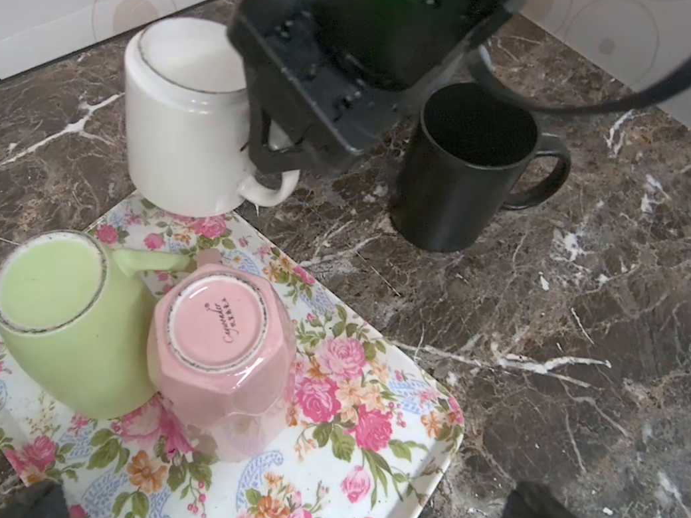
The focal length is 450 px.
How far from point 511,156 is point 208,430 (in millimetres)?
271

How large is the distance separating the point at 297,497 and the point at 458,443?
10.3cm

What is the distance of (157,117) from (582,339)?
32.8 cm

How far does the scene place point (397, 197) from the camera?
1.203 feet

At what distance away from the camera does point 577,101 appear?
1.609 feet

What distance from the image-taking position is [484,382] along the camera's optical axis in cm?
33.1

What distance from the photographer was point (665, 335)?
37.1cm

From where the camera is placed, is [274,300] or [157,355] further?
[274,300]

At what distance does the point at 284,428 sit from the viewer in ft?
0.955

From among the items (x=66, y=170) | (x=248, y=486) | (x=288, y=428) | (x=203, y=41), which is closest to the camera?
(x=203, y=41)

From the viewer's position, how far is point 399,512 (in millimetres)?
279

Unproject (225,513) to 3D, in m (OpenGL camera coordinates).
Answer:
(-0.073, -0.143, -0.263)

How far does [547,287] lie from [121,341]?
1.032ft

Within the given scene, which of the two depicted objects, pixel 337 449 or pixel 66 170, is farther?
pixel 66 170

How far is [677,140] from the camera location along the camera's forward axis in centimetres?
48.1

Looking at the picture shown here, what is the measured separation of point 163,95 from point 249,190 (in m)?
0.077

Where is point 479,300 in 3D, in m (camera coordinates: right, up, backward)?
(0.100, -0.030, -0.363)

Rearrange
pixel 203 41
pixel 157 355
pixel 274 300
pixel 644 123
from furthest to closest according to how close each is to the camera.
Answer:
pixel 644 123 → pixel 203 41 → pixel 274 300 → pixel 157 355

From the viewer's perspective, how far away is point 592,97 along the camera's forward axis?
1.628 feet

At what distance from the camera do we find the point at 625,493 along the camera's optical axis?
0.311 metres

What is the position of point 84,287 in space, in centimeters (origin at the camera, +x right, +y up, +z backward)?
(-13.1, -1.3, -20.8)

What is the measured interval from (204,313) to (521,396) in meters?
0.234

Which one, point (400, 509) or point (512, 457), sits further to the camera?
point (512, 457)
